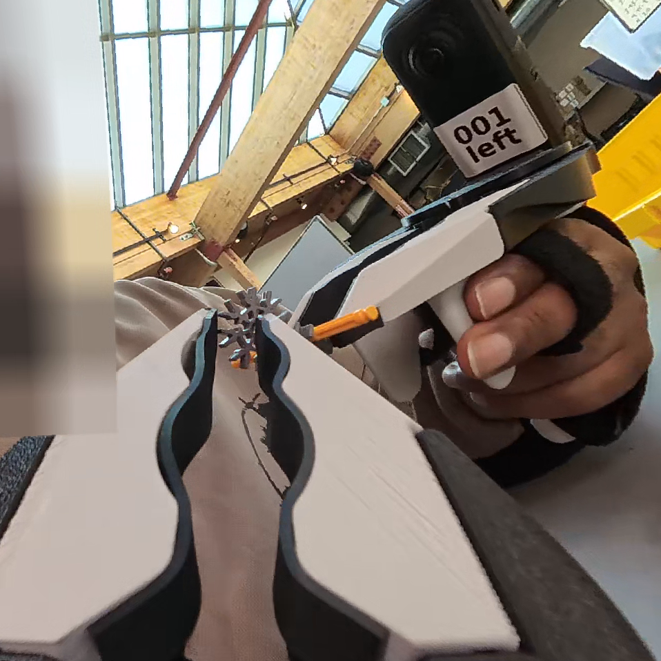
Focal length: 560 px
| depth reading for pixel [508, 132] | 10.7 inches. |
| measured depth of pixel [261, 413] | 14.6 inches. |
| distance from pixel [261, 413] to pixel [237, 388] | 1.0 inches. |
| d(pixel [508, 132], pixel [581, 184]) | 2.9 inches. |
| pixel [581, 184] depth estimate | 8.2 inches. |
| pixel [425, 101] distance from viewpoint | 10.8 inches. |
